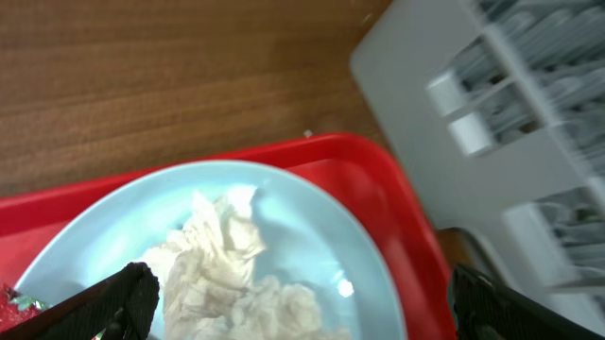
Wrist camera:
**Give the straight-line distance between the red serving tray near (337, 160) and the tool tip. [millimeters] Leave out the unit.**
132

